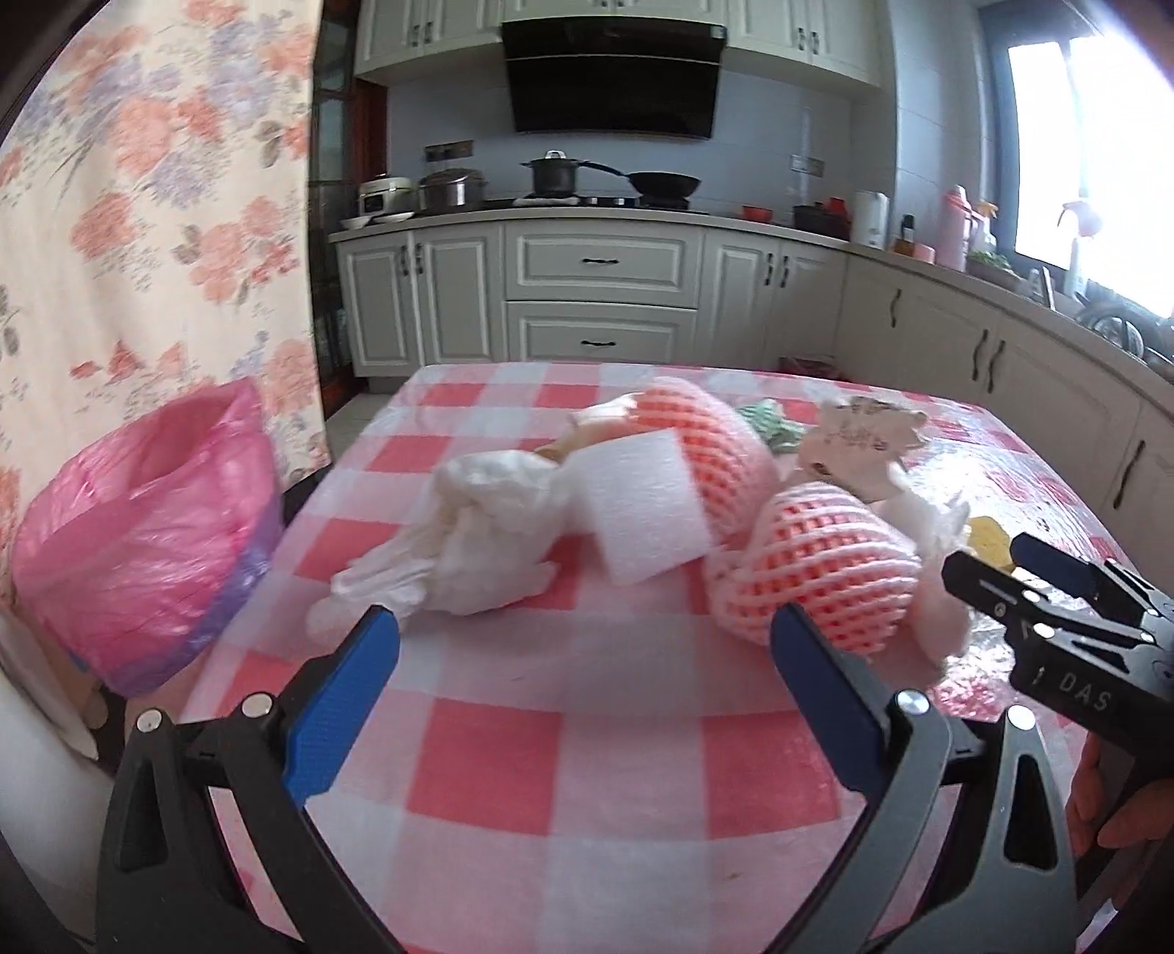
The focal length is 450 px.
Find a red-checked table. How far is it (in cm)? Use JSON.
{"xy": [588, 771], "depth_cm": 14.9}
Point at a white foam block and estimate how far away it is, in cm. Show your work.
Position in the image: (646, 507)
Edge pixels: (607, 442), (653, 576)
Size in the image = √((653 − 607)² + (576 − 442)²) = 142 px
Physical size ≈ 6.2 cm
Depth = focal length × physical size ÷ size in the image = 450 × 6.2 ÷ 142 = 19.6 cm
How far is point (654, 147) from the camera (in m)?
1.63
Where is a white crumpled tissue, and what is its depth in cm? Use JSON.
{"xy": [478, 544], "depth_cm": 19.5}
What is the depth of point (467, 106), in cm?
157.3
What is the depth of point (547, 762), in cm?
15.2
